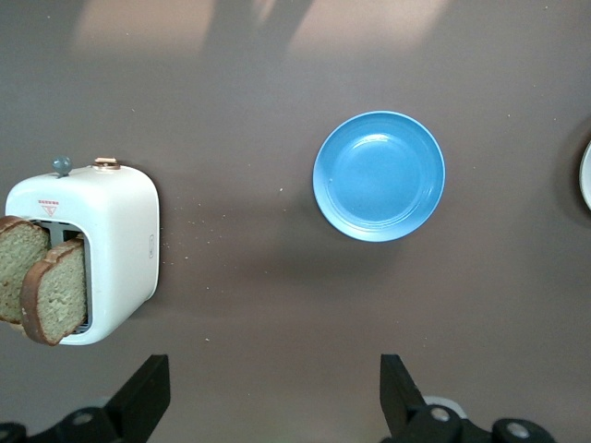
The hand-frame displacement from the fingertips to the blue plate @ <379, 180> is 13.6 cm right, 9.7 cm up and 40.6 cm forward.
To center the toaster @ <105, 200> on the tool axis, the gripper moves 22.5 cm left and 6.8 cm up.
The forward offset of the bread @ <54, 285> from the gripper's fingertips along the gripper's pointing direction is 23.0 cm.
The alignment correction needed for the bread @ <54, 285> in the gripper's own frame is 26.3 cm left and 2.5 cm down.
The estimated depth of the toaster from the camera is 43.4 cm.
